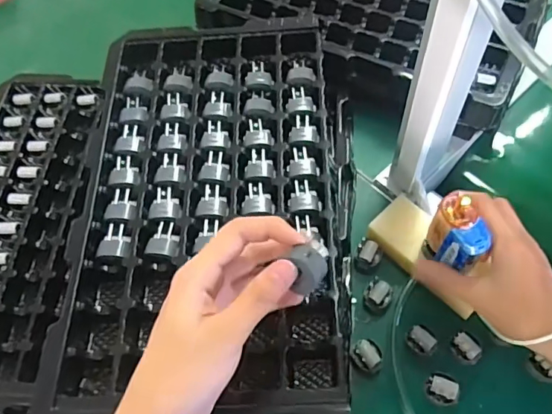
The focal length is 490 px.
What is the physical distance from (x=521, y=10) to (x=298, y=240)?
0.427m

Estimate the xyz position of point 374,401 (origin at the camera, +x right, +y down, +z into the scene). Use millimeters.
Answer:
(84, 166, 418)

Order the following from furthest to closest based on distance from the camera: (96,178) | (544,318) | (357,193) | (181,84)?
(357,193) → (181,84) → (96,178) → (544,318)

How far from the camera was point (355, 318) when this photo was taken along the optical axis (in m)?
0.448

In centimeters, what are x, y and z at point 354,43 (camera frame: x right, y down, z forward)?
(8.7, -17.9, 53.8)

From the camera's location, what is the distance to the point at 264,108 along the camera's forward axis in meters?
0.442

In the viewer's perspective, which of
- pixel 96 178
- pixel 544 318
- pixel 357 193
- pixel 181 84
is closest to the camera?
pixel 544 318

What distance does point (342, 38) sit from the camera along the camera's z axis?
0.548 metres

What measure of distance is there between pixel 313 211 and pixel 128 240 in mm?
147

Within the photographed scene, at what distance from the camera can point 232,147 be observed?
0.418m

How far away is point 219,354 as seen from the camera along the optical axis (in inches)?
10.44

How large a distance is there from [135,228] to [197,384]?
164 mm

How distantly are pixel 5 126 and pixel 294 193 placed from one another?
36.0 cm

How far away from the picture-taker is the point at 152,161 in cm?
42.0

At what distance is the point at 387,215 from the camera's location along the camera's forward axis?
18.52 inches

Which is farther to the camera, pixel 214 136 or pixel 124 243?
pixel 214 136

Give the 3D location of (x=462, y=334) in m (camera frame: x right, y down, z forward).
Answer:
(0.160, 0.110, 0.417)

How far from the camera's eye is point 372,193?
1.669ft

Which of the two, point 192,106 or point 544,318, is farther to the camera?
point 192,106

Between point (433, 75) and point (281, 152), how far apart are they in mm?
133

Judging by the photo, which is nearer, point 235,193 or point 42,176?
point 235,193

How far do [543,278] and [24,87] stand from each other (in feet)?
1.877

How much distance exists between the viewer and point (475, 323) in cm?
43.3
